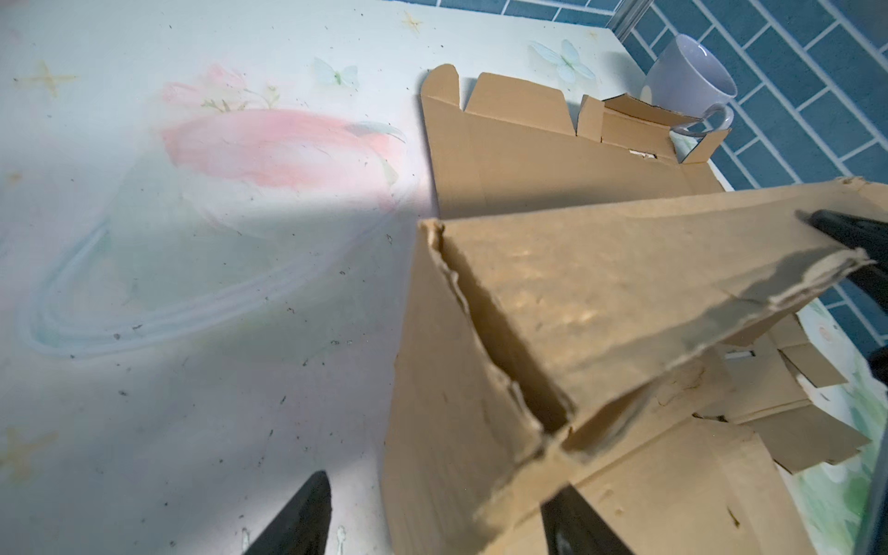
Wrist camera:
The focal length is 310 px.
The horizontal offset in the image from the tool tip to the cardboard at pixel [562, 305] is 2.7 cm to the right.
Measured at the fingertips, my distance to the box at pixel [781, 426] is 42.1 cm.
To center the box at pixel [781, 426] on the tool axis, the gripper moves 35.7 cm to the right and 15.5 cm down.
